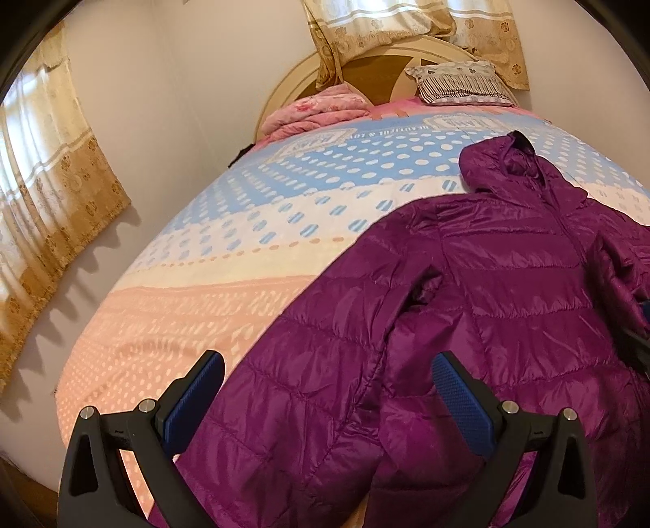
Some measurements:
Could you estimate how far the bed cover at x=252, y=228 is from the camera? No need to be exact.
17 inches.
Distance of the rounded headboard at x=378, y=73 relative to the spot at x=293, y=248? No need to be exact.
61 inches.
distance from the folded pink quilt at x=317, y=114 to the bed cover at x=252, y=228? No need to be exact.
39 inches.
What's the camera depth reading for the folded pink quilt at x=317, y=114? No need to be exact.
42 inches.
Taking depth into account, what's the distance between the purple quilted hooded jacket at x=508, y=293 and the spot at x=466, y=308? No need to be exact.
2 inches.
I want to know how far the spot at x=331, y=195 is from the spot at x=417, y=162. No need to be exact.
8 inches.
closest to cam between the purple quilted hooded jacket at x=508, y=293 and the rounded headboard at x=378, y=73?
The purple quilted hooded jacket.
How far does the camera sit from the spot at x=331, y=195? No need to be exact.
17 inches.
